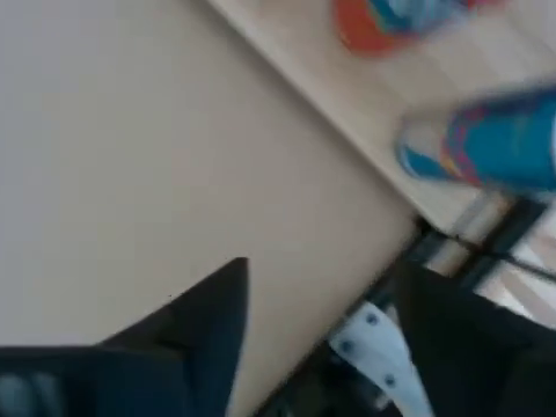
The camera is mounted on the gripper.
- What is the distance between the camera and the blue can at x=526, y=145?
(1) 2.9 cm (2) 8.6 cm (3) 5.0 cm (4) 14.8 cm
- (4) 14.8 cm
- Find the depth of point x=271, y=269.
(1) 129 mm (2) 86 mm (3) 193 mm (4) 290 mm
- (4) 290 mm
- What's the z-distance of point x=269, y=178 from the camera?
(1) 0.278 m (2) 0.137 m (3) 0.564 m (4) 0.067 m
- (1) 0.278 m
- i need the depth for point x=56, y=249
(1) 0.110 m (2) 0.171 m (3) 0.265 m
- (3) 0.265 m
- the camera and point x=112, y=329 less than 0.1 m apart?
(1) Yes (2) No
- (2) No
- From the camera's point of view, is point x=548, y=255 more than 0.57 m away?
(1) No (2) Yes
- (1) No
